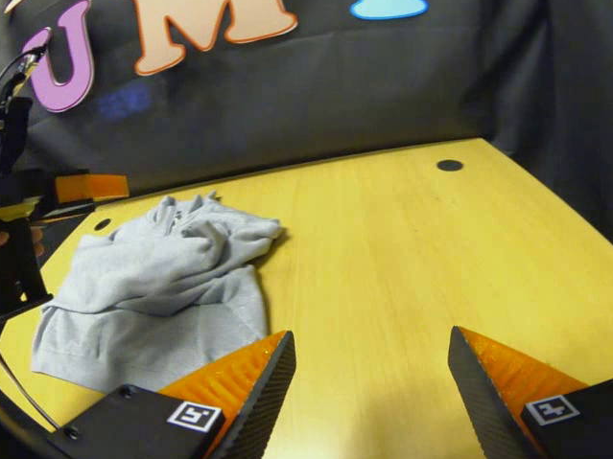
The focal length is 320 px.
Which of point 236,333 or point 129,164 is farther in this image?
point 129,164

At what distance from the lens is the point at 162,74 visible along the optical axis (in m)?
0.559

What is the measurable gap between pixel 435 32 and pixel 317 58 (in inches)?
10.63

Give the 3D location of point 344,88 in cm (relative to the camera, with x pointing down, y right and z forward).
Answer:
(-33.8, 7.0, 58.8)

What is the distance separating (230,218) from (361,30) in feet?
1.641

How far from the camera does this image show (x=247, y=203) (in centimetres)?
60.9

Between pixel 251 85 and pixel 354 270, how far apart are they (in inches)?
19.35

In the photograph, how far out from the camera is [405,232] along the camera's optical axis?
1.374 feet

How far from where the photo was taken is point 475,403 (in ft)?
0.296

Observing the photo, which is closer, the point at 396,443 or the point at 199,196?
the point at 396,443

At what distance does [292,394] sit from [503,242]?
0.328 metres

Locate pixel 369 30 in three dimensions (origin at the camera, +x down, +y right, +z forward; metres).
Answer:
(-0.470, 0.108, 0.506)

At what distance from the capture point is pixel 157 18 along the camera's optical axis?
0.461 meters

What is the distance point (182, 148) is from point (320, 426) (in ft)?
2.269

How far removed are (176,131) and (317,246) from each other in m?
0.485

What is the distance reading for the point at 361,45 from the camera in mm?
529

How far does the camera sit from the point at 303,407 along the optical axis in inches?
9.50

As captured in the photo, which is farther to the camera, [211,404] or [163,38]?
[163,38]

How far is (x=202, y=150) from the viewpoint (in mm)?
688

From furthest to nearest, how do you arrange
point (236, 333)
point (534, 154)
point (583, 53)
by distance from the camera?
1. point (534, 154)
2. point (583, 53)
3. point (236, 333)

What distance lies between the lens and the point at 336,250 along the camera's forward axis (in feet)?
1.393

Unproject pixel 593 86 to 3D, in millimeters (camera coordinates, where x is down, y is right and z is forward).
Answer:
(-377, 645, 401)

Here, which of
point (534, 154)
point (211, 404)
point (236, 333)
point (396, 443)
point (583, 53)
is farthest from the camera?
point (534, 154)
